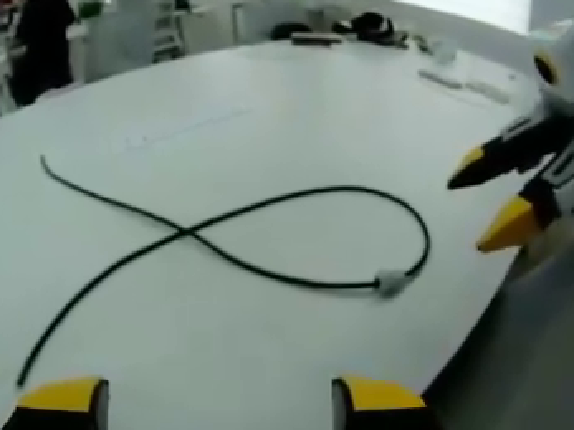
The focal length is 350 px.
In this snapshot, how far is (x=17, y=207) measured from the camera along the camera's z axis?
1.406ft

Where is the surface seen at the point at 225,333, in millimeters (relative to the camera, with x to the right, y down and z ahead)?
(-53, 107, 299)

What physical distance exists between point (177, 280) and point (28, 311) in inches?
6.76

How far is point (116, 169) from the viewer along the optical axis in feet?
1.70

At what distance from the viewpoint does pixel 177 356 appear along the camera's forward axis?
275 millimetres

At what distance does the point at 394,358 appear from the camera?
0.28m

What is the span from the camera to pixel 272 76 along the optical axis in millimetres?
930

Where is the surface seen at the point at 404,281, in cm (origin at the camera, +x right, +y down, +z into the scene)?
(12.7, 6.9, 35.5)

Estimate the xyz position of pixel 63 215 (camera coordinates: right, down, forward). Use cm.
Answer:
(-31.1, 0.0, 41.9)

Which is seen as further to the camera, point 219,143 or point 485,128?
point 485,128

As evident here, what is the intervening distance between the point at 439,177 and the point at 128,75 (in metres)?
0.99

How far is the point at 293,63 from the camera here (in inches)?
41.88

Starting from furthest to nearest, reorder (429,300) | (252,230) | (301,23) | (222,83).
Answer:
(301,23) > (222,83) > (252,230) > (429,300)

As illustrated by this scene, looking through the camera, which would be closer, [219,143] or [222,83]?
[219,143]

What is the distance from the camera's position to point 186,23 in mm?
2889

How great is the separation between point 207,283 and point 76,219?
22.5cm

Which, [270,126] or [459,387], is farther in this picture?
[270,126]

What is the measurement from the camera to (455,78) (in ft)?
3.49

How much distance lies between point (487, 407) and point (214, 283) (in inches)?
11.66

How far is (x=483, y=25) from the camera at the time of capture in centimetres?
182.3

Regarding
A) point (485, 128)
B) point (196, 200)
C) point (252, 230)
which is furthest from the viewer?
point (485, 128)

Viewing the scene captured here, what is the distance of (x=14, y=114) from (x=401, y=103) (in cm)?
111.0

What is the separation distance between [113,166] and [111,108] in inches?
12.73
